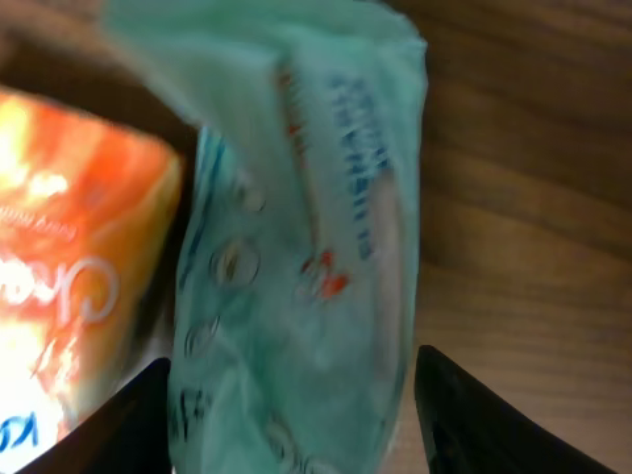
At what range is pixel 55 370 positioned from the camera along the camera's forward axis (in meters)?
0.080

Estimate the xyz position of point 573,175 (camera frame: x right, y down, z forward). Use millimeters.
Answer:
(79, -19, 137)

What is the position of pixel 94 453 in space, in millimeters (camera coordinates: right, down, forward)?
(-32, 31, 59)

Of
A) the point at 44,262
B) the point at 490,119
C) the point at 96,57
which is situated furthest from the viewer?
the point at 490,119

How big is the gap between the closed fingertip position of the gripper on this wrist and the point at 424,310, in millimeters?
54

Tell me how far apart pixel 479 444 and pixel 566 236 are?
9.7 centimetres

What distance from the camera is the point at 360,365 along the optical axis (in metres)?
0.089

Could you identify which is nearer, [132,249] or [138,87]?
[132,249]

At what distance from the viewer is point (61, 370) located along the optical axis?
0.264 feet

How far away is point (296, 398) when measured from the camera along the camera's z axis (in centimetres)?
8.6

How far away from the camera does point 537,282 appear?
0.137 metres

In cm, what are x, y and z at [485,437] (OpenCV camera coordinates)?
(2.5, 3.0, 6.4)

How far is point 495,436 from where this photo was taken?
63mm

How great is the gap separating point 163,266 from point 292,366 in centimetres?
4.6

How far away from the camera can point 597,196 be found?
5.50 inches

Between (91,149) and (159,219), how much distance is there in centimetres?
1.9

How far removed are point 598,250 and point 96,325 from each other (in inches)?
5.76

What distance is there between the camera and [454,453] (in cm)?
7.1

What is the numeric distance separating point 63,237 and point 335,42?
0.070 metres

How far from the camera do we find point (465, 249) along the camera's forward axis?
13.1 cm

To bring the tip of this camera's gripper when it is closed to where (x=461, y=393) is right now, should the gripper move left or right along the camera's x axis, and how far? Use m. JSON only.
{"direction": "right", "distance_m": 0.032}

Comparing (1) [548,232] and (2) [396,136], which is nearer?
(2) [396,136]

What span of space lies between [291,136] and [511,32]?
0.273ft

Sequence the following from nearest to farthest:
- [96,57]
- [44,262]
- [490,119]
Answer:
[44,262]
[96,57]
[490,119]

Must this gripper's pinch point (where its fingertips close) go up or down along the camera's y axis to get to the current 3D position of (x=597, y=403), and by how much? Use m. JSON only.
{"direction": "down", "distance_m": 0.020}

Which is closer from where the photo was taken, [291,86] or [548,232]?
[291,86]

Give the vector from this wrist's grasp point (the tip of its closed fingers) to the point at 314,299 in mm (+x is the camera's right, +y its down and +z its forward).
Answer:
(6, -21, -6)
